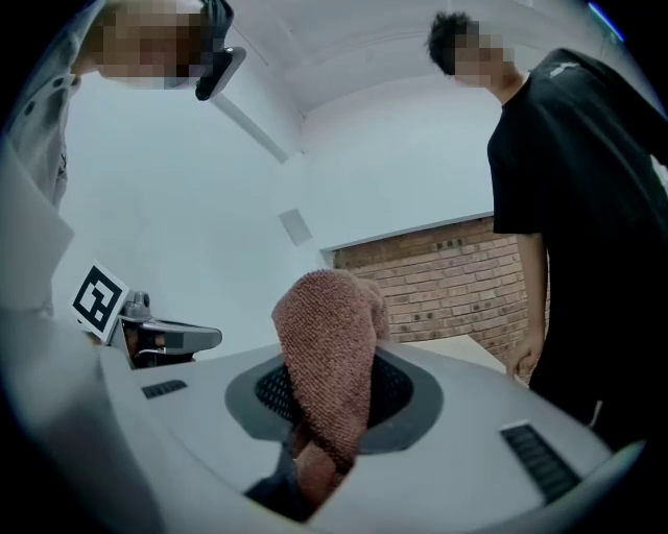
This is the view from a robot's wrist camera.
Measure the point at (220,136) to the cloth at (328,344), straight line.
(a) 31.4 inches
(b) 22.3 inches
(c) 44.3 inches
c
Which one is closer to the lens, the point at (220,136) or the cloth at (328,344), in this image?
(a) the point at (220,136)
(b) the cloth at (328,344)
b
Which sits further from the lens, the point at (359,263) or the point at (416,229)?
(a) the point at (359,263)
(b) the point at (416,229)
a
Checking: how far is the point at (359,263) from the point at (400,336)?
(a) 21.3 inches
(b) 11.7 inches
a
What's the camera depth reading for the point at (400,336)?
(a) 18.8 inches
(b) 10.1 inches
(c) 5.4 inches
(d) 35.1 inches
d
Looking at this photo, what's the depth of the point at (313,265)?
(a) 40.5 inches
(b) 83.1 inches
(c) 170.4 inches
(d) 349.4 inches
a
I wonder if the point at (470,195) is further away from the camera than the point at (340,173).
(a) Yes
(b) No
b
Checking: how far is the point at (340,173) from the point at (416,229)?
(a) 25.4 inches
(b) 50.7 inches
(c) 12.7 inches
a
